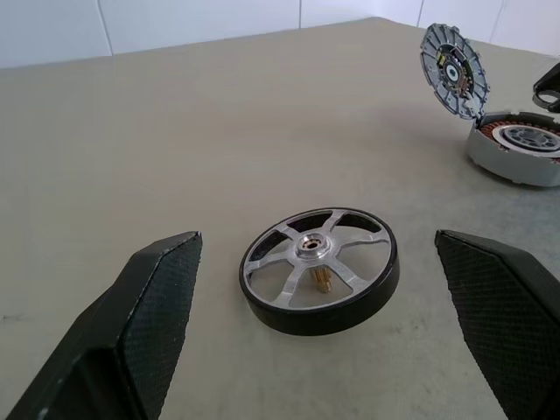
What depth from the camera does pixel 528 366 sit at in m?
0.064

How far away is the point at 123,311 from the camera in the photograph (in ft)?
0.199

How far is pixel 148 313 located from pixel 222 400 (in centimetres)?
9.8

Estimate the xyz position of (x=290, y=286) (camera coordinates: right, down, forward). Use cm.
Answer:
(0.5, 3.4, 16.2)

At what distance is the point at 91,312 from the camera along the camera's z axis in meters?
0.062

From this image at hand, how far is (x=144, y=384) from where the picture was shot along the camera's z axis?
6.3 cm

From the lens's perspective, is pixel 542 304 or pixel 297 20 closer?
pixel 542 304

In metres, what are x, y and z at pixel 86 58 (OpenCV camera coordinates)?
(-0.321, -0.260, 0.569)

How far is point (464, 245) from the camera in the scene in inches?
3.44

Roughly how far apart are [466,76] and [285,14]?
56.0 centimetres

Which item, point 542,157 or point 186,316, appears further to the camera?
point 542,157

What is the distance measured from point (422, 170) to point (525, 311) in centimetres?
23.2

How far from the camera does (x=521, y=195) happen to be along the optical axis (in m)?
0.249

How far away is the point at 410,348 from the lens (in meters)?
0.159

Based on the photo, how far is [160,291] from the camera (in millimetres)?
71

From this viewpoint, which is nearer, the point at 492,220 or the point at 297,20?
the point at 492,220

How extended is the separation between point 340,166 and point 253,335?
16.5 centimetres
